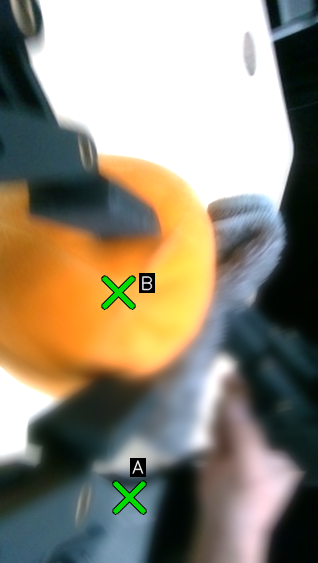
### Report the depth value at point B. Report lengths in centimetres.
8.8

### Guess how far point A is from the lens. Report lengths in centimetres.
133.2

